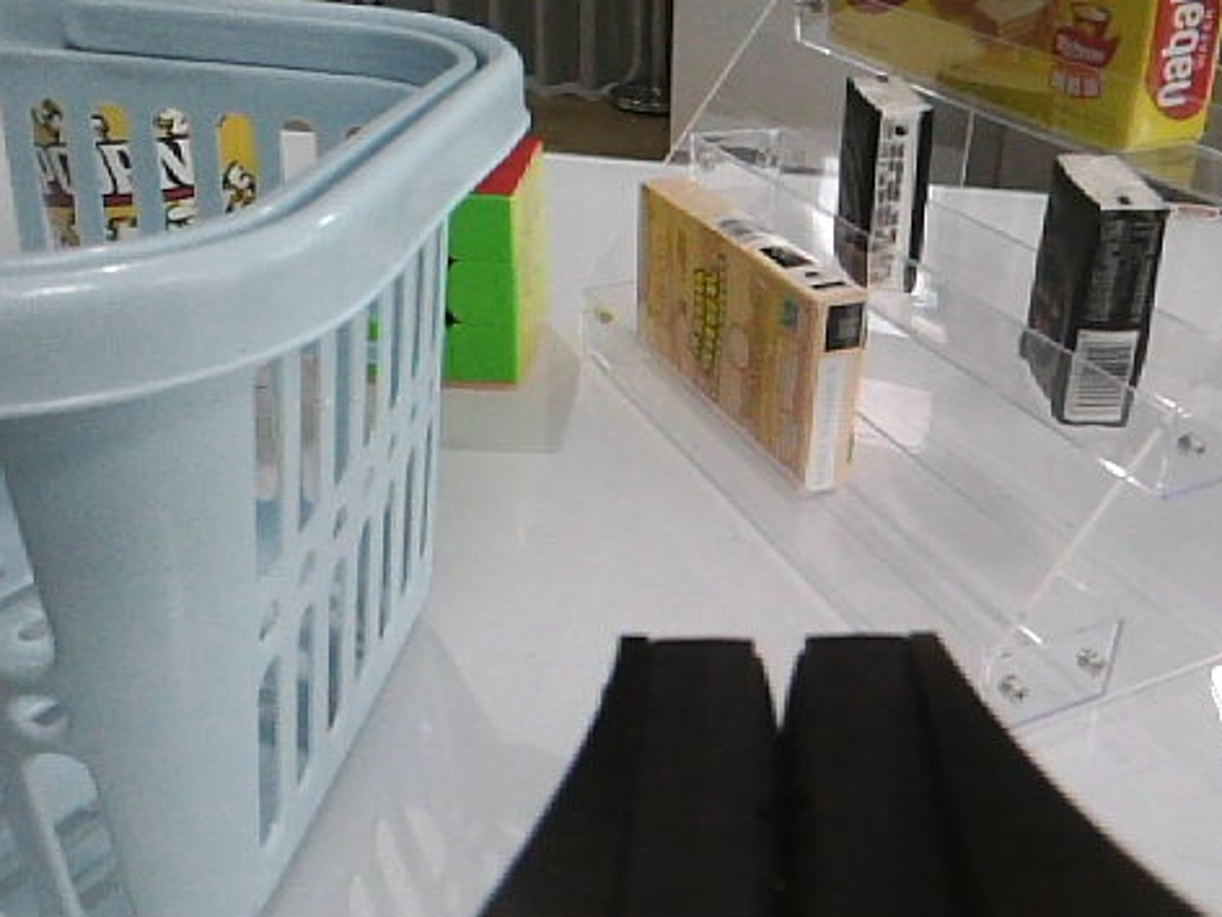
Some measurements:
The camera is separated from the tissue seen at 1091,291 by 15.1 inches.
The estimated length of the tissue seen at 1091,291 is 3.3 inches.
